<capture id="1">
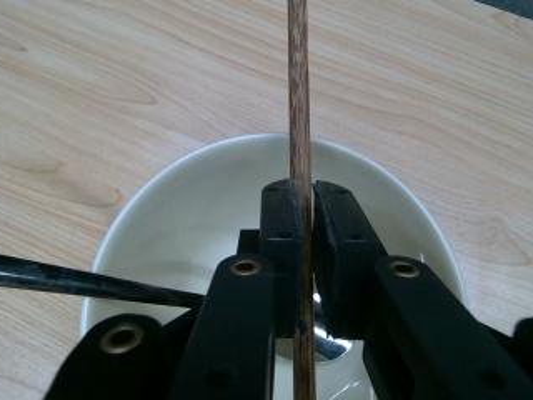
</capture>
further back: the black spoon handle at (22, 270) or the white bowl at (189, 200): The white bowl
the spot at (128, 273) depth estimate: 5.1 inches
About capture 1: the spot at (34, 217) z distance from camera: 7.8 inches
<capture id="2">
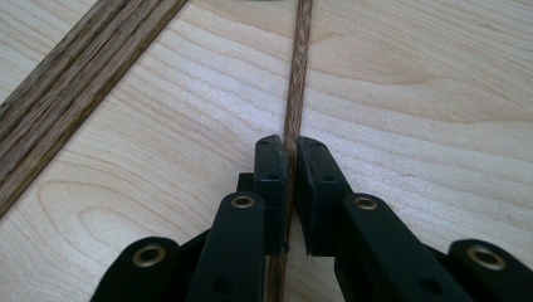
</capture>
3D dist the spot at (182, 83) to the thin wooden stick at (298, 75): 2.1 inches
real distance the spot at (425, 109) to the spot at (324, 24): 2.5 inches
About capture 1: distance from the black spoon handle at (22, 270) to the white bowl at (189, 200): 2.4 inches
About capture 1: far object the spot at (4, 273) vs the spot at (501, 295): The spot at (501, 295)
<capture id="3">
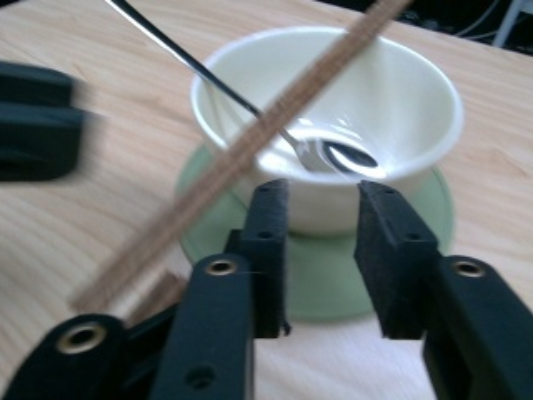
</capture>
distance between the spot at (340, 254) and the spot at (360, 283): 0.7 inches
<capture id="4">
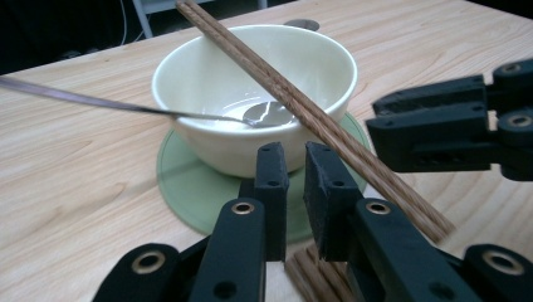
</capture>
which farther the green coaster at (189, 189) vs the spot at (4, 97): The spot at (4, 97)
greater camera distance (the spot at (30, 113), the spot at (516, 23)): The spot at (516, 23)
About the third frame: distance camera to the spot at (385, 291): 3.1 inches
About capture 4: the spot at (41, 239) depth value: 6.1 inches
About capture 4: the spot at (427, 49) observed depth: 13.7 inches
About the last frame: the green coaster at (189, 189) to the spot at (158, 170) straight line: 1.2 inches
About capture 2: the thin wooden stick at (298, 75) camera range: 5.1 inches
